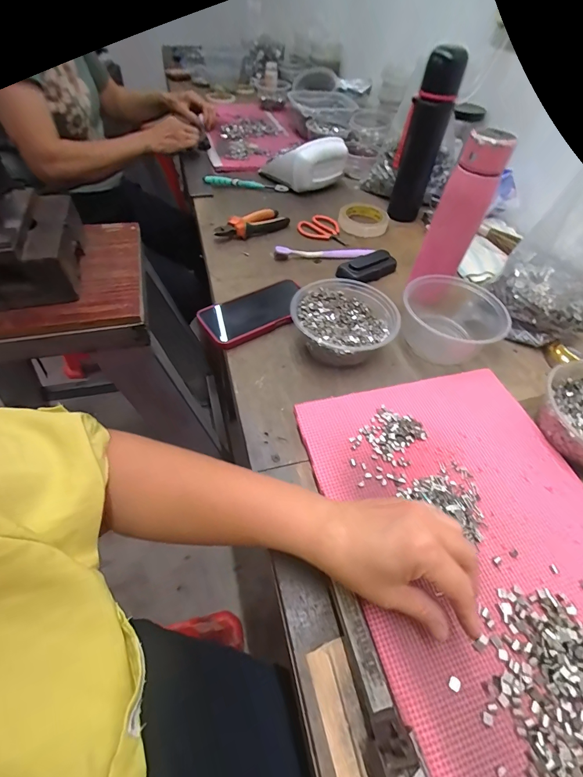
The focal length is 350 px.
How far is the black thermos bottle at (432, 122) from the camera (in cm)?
65.9
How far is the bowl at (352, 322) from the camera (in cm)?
47.3
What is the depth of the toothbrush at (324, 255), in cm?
62.5
